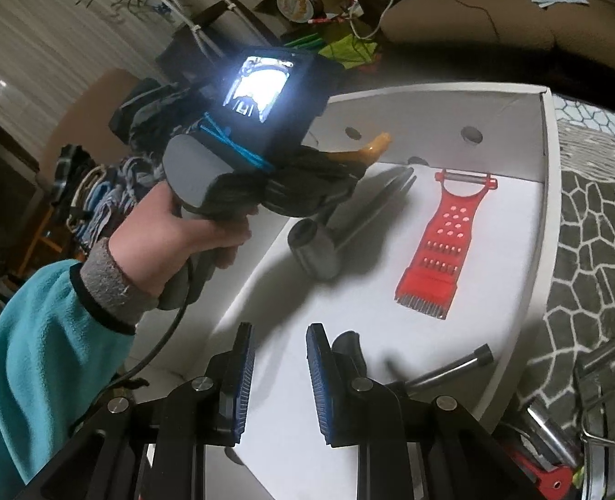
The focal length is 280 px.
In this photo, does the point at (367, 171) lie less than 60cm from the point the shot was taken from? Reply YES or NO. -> YES
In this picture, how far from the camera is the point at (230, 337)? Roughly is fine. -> about 32cm
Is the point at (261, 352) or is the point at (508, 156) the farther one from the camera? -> the point at (261, 352)
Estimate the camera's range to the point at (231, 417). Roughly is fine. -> about 7cm
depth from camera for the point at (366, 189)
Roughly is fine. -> about 33cm
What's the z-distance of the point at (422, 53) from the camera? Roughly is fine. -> about 73cm
